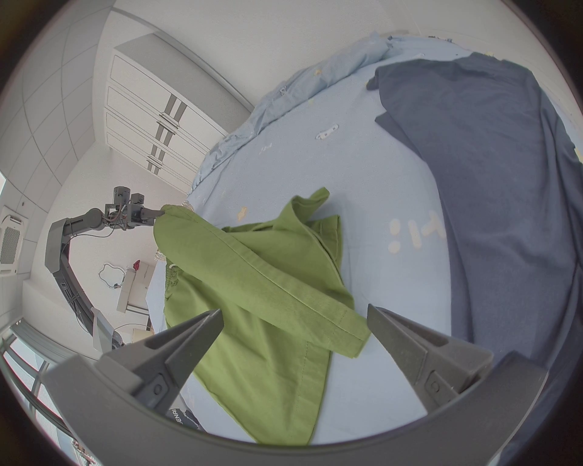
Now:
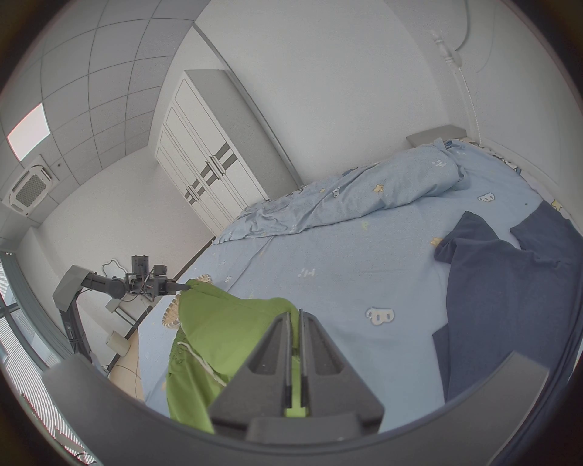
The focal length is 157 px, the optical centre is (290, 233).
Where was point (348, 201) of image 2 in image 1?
[294, 91]
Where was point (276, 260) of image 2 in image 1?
[240, 160]
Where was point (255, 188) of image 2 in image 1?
[212, 129]
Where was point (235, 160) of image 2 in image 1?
[185, 107]
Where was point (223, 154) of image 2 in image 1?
[172, 107]
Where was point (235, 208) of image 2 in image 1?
[199, 157]
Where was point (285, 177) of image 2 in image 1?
[240, 112]
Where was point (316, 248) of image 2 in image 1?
[272, 133]
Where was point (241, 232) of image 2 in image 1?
[208, 166]
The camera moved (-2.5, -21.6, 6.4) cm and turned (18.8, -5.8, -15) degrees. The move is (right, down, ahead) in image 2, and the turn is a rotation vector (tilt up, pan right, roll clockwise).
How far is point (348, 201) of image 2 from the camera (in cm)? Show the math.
Same point in image 1: (294, 91)
Lens distortion: too large to triangulate
Estimated depth ≈ 53.9 cm
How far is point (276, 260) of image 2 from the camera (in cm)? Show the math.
Same point in image 1: (240, 160)
Lens distortion: too large to triangulate
Estimated depth ≈ 56.6 cm
